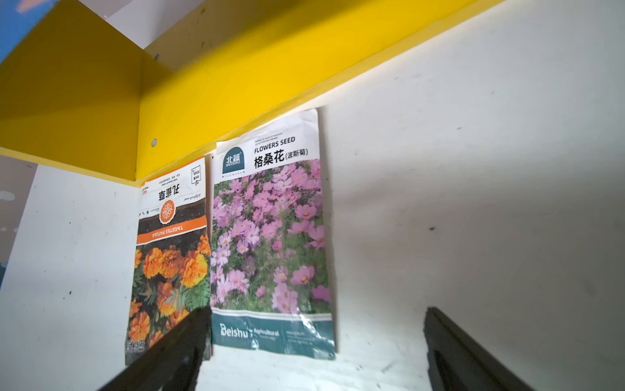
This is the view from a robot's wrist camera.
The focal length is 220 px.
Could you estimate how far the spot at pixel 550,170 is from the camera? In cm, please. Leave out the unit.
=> 12.4
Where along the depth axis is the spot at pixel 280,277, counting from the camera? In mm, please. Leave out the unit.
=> 164
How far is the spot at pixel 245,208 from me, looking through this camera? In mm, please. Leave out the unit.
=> 188
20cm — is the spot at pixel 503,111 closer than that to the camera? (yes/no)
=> Yes.
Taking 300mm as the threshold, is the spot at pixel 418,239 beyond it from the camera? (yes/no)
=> No.
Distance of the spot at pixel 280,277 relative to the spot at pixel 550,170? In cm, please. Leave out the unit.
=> 17.8
